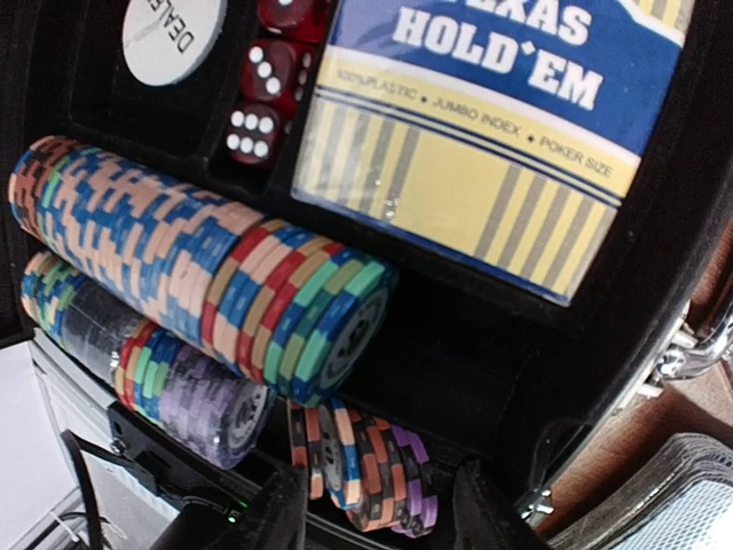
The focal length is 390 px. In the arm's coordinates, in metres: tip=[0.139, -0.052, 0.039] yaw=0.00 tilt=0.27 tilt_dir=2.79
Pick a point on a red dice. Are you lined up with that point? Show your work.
Red dice: pixel (258, 128)
Where the gripper would land: (380, 483)
Offset right in the image ≈ -0.032 m
Offset up in the image ≈ 0.089 m
Image right, in the arm's axes = (cos(yaw), sin(yaw)) = (cos(0.00), sin(0.00)) = (1.000, 0.000)
Image up, in the arm's axes = (-sin(yaw), cos(yaw)) = (0.000, 1.000)
Move = offset right × image right + offset up × image up = -0.032 × (1.000, 0.000) + 0.089 × (0.000, 1.000) = (-0.032, 0.089) m
Goal = tip + move = (0.139, -0.052) + (-0.032, 0.089) = (0.107, 0.037) m
Distance to move = √((-0.032)² + 0.089²) = 0.095 m
Lined up (within 0.02 m)? 0.095 ≥ 0.02, so no
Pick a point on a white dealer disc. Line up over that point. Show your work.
White dealer disc: pixel (168, 34)
Where the gripper would land: (380, 483)
Offset right in the image ≈ -0.073 m
Offset up in the image ≈ 0.126 m
Image right, in the arm's axes = (cos(yaw), sin(yaw)) = (cos(0.00), sin(0.00)) = (1.000, 0.000)
Image up, in the arm's axes = (-sin(yaw), cos(yaw)) = (0.000, 1.000)
Move = offset right × image right + offset up × image up = -0.073 × (1.000, 0.000) + 0.126 × (0.000, 1.000) = (-0.073, 0.126) m
Goal = tip + move = (0.139, -0.052) + (-0.073, 0.126) = (0.066, 0.074) m
Distance to move = √((-0.073)² + 0.126²) = 0.146 m
Lined up before the move (within 0.02 m)? 0.146 ≥ 0.02, so no
